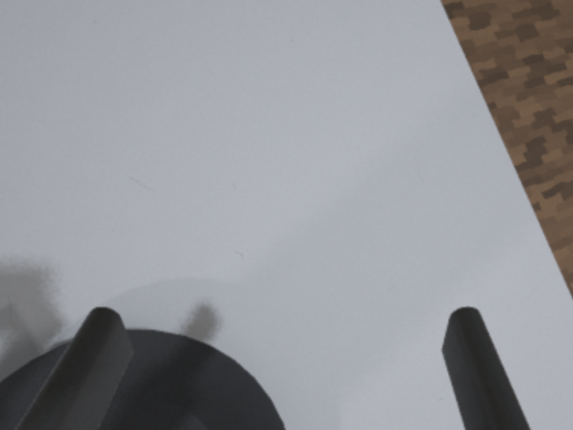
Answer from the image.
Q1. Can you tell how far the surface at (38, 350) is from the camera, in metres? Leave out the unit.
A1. 0.275

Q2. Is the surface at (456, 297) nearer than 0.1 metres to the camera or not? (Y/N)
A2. N

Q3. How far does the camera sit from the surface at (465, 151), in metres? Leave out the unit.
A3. 0.357

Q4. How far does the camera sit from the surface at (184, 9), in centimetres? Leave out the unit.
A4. 34.5

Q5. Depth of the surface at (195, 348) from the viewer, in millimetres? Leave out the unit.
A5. 270

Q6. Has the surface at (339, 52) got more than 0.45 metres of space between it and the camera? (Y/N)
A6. N

